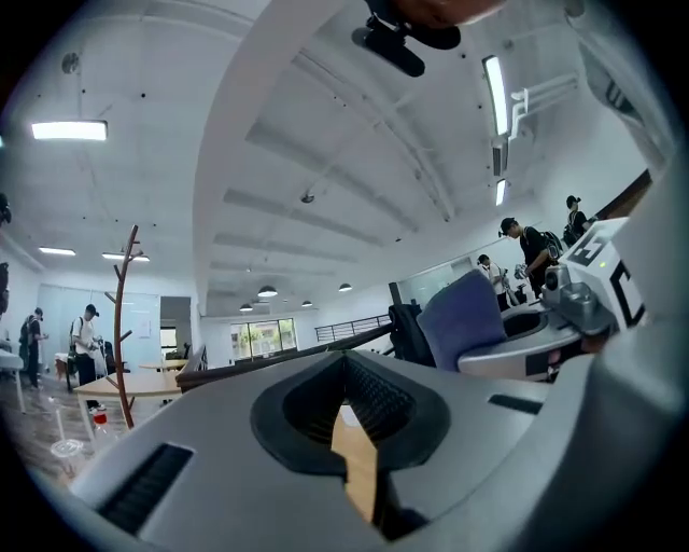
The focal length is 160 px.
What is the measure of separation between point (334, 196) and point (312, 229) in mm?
1096

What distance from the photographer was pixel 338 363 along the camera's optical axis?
9.6cm

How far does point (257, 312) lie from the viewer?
6001 millimetres

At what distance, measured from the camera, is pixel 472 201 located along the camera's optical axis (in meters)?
3.74

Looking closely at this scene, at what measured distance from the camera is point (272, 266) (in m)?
5.05

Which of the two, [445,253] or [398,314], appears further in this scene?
[445,253]

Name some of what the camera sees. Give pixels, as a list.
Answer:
- blue cloth (463, 317)

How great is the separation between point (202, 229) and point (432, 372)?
13.760 ft

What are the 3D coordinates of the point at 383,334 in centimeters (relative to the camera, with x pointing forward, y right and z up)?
(128.2, 33.7, -50.5)

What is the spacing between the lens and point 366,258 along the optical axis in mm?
6300

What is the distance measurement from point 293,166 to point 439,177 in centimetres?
291.5

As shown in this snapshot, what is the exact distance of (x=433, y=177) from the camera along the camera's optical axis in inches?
103.04

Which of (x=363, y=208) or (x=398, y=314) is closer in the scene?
(x=398, y=314)

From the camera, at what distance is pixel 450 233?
450.0 centimetres

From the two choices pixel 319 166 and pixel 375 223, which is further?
pixel 375 223

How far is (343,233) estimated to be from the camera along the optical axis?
14.451 ft

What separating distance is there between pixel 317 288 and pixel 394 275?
3.27 m

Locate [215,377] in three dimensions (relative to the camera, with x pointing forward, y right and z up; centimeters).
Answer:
(46.7, -48.9, -40.0)
